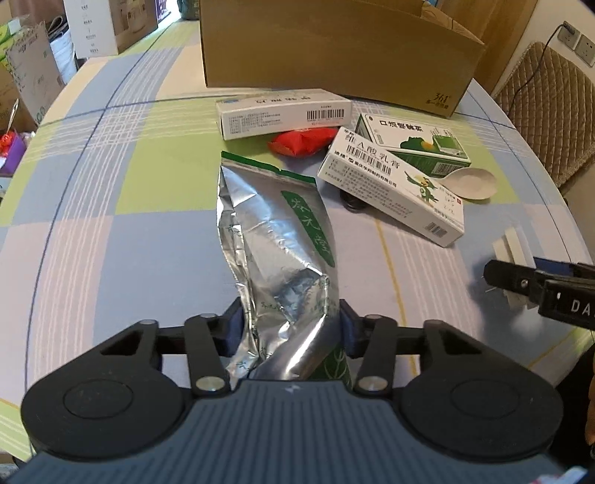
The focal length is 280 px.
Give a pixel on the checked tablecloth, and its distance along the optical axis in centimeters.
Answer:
(112, 209), 19.9 centimeters

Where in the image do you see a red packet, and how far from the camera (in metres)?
[301, 142], 0.221 metres

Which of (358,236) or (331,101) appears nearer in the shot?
(358,236)

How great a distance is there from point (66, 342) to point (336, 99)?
0.305 metres

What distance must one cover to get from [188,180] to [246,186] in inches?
3.74

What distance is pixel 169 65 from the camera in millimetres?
325

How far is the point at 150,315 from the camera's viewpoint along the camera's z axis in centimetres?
16.2

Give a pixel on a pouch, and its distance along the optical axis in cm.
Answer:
(275, 238), 13.8 cm

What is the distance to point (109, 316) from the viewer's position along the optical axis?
15.6 cm

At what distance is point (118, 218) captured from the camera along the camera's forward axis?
0.642 ft

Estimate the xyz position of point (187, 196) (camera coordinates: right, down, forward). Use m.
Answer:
(-0.085, -0.033, 0.213)

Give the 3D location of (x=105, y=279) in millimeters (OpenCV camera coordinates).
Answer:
(-137, 31, 169)

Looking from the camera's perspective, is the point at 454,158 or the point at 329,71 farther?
the point at 329,71

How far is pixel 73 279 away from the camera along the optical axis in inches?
6.44

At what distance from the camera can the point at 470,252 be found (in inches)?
8.44

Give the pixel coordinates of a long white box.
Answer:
(283, 112)

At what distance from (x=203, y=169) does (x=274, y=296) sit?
151mm

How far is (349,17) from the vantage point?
0.703 feet

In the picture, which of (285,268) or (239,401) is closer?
(239,401)

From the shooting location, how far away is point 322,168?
198 millimetres

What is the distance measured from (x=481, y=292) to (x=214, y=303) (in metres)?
0.215
